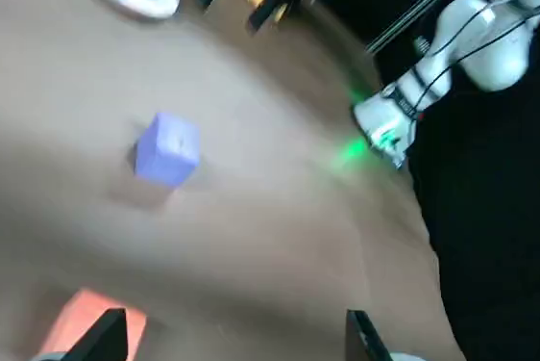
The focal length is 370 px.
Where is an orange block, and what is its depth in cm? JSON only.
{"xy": [82, 313], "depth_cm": 29.9}
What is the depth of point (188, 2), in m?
0.787
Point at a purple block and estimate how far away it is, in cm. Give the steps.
Location: (168, 149)
Edge pixels: (157, 183), (179, 118)
Size in the image = √((179 − 157)² + (183 − 118)²) = 69 px
Real size ≈ 9.0 cm
Depth = focal length × real size / size in the image = 370 × 9.0 / 69 = 48.3 cm
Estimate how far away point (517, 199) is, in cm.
82.8
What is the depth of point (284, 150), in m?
0.740
